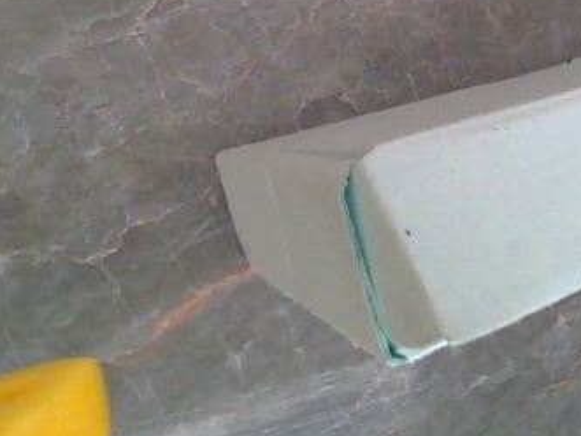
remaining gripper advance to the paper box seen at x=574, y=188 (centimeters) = 5.9
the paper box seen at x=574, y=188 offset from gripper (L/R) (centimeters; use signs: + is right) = 4.5
